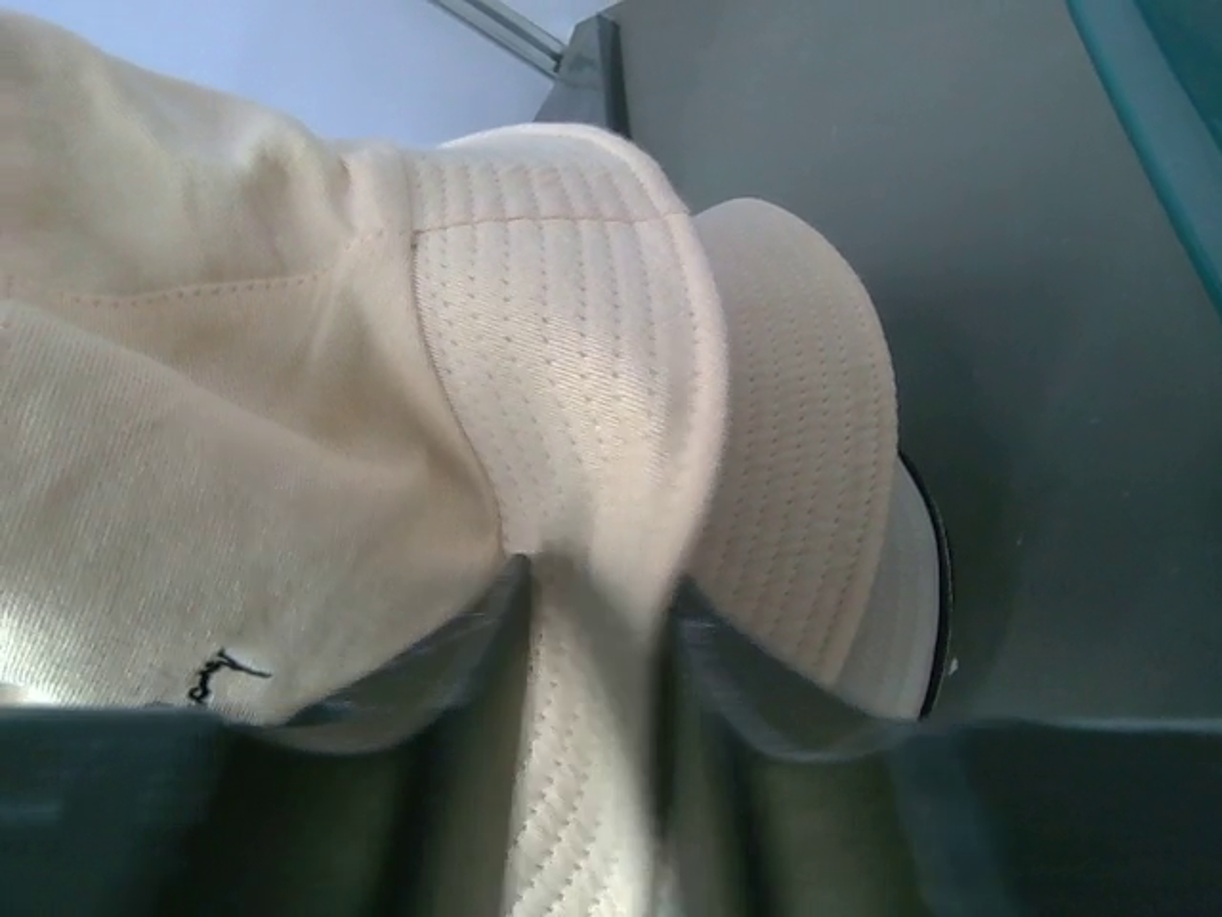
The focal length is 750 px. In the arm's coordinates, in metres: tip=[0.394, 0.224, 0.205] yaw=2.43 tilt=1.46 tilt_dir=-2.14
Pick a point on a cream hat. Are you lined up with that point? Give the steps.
Cream hat: at (316, 381)
Going straight down, the gripper lands at: (592, 566)
Error right in the picture ≈ -0.030 m
Error up in the picture ≈ 0.038 m
Picture right, in the arm's axes = (cos(yaw), sin(yaw)) = (cos(2.43), sin(2.43)) = (-0.757, 0.653)
Picture up, in the arm's axes = (-sin(yaw), cos(yaw)) = (-0.653, -0.757)
Move = error right × picture right + error up × picture up = -0.030 × (-0.757, 0.653) + 0.038 × (-0.653, -0.757) = (-0.002, -0.048) m
Target = tip + move = (0.394, 0.224) + (-0.002, -0.048) = (0.392, 0.176) m
Length of the move = √((-0.002)² + (-0.048)²) = 0.048 m
Lined up (within 0.02 m)? 0.048 ≥ 0.02, so no
